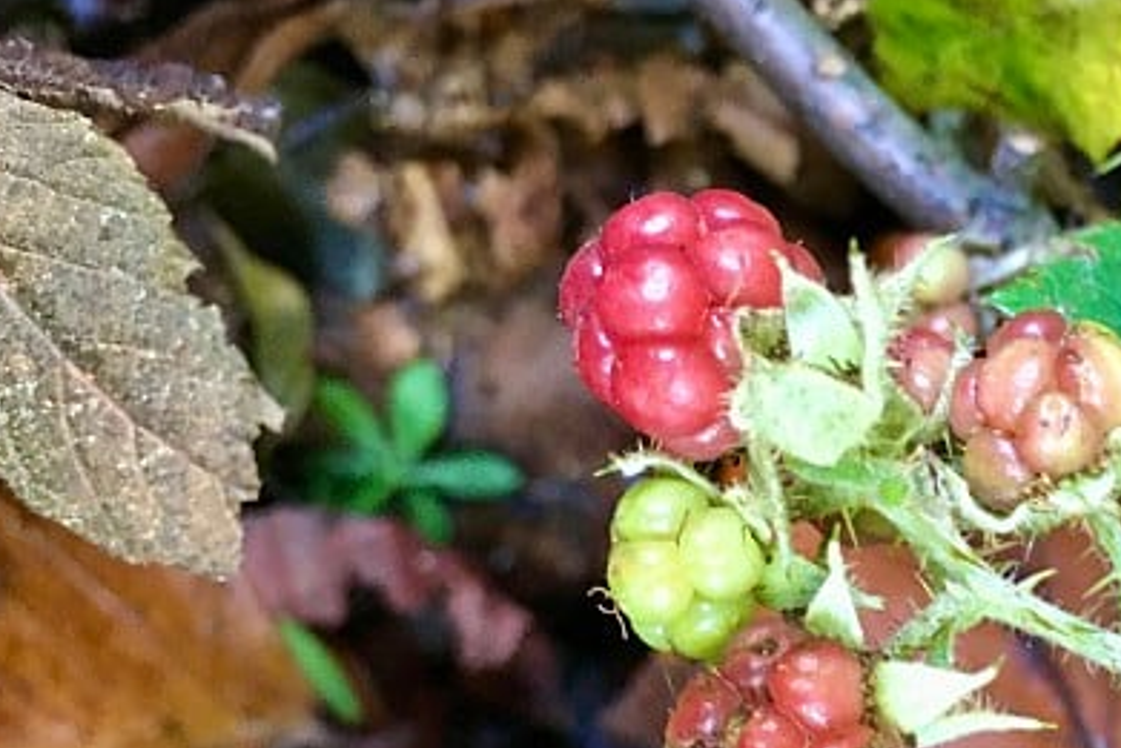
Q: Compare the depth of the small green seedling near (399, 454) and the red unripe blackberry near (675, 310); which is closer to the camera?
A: Between the small green seedling near (399, 454) and the red unripe blackberry near (675, 310), the lens is nearest to the red unripe blackberry.
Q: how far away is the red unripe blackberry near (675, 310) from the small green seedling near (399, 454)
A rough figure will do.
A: Measured point to point, the small green seedling near (399, 454) and the red unripe blackberry near (675, 310) are 6 cm apart.
